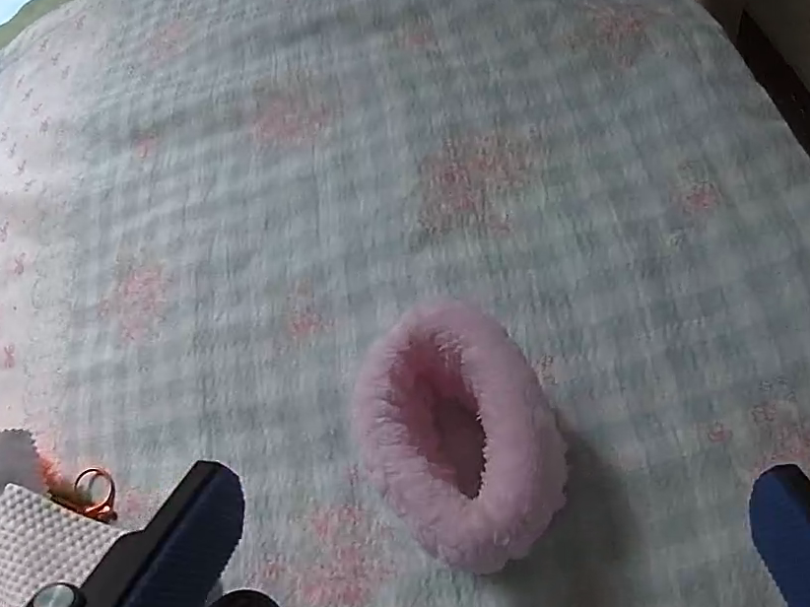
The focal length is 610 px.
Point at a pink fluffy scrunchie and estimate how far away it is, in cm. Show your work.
Pixel: (454, 427)
Edge pixels: (387, 333), (534, 541)
Apparent size = √((534 - 387)² + (541 - 333)²) = 255 px
True size ≈ 7.2 cm
Depth = focal length × true size / apparent size = 610 × 7.2 / 255 = 17.2 cm
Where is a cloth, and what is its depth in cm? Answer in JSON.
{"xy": [148, 240], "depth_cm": 27.6}
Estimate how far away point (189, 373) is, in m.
0.239
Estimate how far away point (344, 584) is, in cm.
19.4
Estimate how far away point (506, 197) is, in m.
0.245
